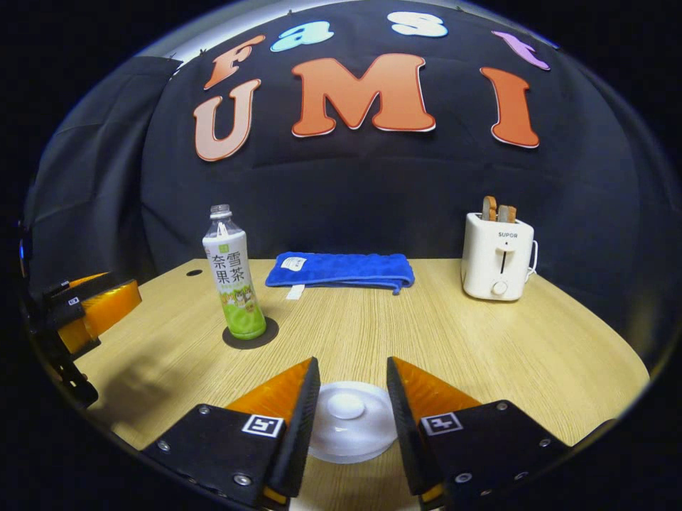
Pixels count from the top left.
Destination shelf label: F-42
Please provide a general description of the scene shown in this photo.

The photo shows a light wooden table set before a black cloth backdrop decorated with large colourful letters. Several items rest on the table, including a bottle with a green and white label, a blue cloth and a white toaster holding bread. The black and orange fingers of a gripper are visible in the foreground around a whitish, round object.

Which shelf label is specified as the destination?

Shelf F-42

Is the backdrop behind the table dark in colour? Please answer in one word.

Yes

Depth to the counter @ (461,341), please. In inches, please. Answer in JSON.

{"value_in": 10.6}

